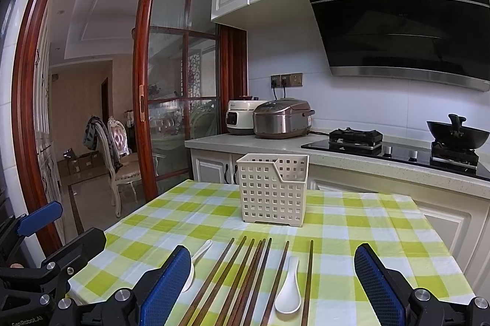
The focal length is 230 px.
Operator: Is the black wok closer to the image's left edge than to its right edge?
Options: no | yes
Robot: no
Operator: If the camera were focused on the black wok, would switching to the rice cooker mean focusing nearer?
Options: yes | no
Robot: no
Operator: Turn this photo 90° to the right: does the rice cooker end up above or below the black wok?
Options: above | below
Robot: above
